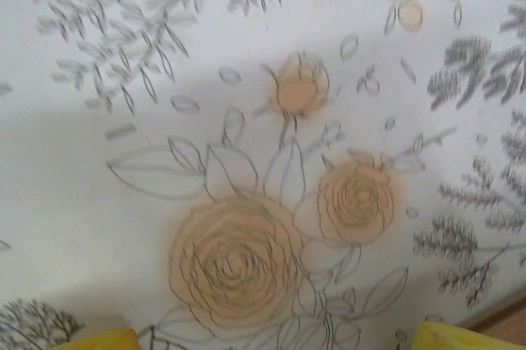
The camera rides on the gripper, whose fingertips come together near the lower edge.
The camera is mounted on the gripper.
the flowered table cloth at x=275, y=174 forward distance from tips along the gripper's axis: 3 centimetres
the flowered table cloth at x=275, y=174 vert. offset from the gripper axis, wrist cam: 3 centimetres up
